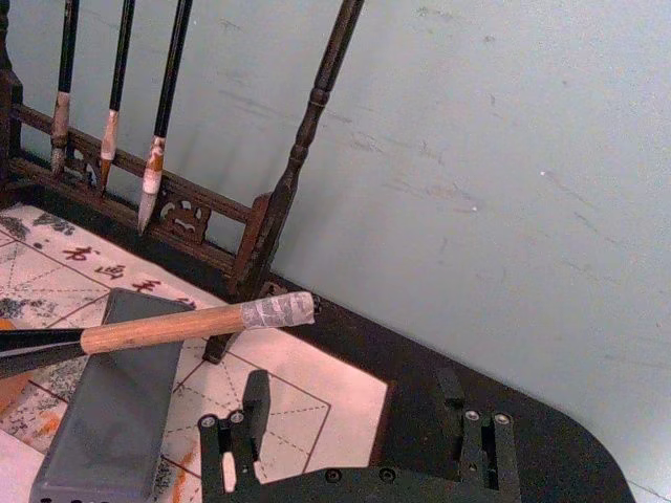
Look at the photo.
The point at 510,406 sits 397 mm from the camera.
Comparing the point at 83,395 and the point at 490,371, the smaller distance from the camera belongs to the point at 83,395.
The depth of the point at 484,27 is 329 mm.
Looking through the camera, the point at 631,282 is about 368 mm away.
